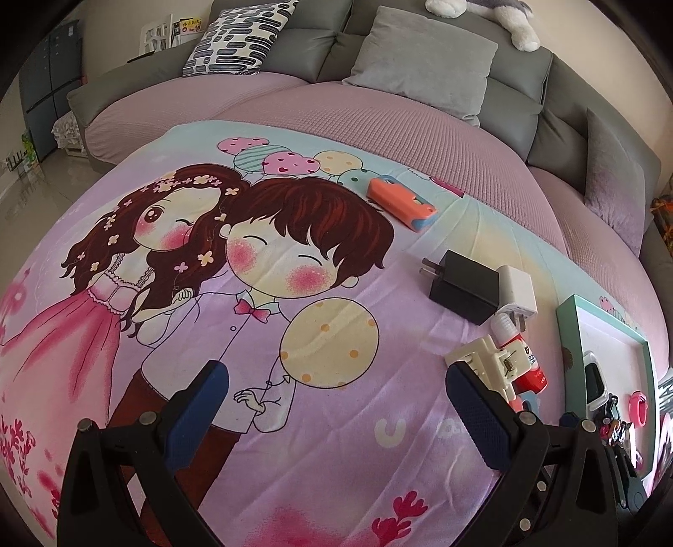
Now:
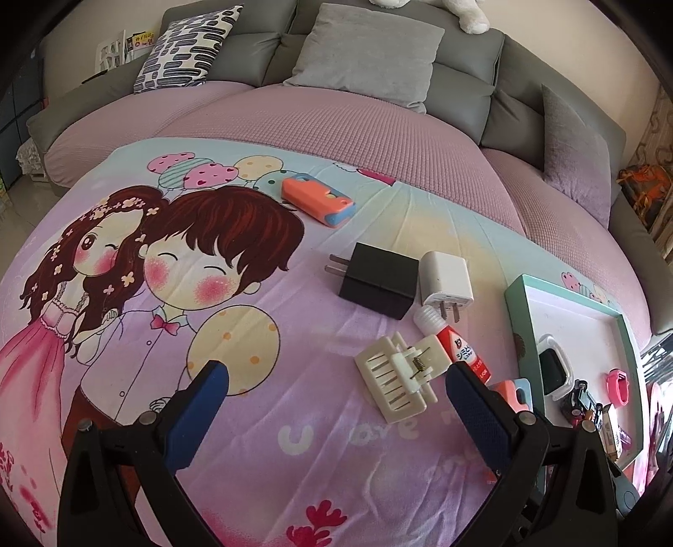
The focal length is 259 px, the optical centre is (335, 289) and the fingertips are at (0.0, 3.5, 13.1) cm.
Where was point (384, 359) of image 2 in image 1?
[469, 360]
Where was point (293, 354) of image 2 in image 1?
[390, 350]
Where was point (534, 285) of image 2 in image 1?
[581, 306]
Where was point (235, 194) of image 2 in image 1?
[321, 186]
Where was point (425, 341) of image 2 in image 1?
[512, 344]
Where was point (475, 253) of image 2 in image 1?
[534, 271]
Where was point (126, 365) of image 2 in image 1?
[204, 350]
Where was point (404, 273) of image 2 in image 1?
[489, 283]
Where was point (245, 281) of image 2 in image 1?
[342, 274]
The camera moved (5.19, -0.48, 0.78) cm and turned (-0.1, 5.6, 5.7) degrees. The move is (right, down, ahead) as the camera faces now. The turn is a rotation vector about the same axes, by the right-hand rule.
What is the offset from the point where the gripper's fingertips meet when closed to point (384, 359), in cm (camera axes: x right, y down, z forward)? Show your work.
Match in image 1: (469, 360)
Lens distortion: too large to triangulate
Depth by eye: about 14.7 cm
Right of the camera: about 2.9 cm
Down from the camera: about 4.1 cm
Offset = (right, down, depth) - fingertips = (2.9, 4.1, 14.7) - (0.0, 3.5, 13.1) = (2.9, 0.6, 1.6) cm
Between the fingers? maybe
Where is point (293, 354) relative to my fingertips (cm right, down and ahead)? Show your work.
Match in image 1: (390, 350)
Lens distortion: small
With the camera's turn undone = (390, 350) rotated by (0.1, -5.6, -5.7) degrees = (370, 344)
Disparity in x = 370 - 293 = 77 px
Pixels from centre = 370 - 335 = 35 px
Depth = (focal length * move right - pixels from centre * move ahead) / disparity = (259 * 5.19 - 35 * 0.78) / 77 = (1344.21 - 27.3) / 77 = 1316.91 / 77 = 17.1 cm
Right of the camera = (x - centre x) * depth / focal length = (293 - 335) * 17.1 / 259 = -2.8 cm
Down from the camera = (y - centre y) * depth / focal length = (354 - 289) * 17.1 / 259 = 4.3 cm
Offset = (right, down, depth) - fingertips = (-2.8, 4.3, 17.1) - (0.0, 3.5, 13.1) = (-2.8, 0.8, 4.0) cm
Between the fingers? no
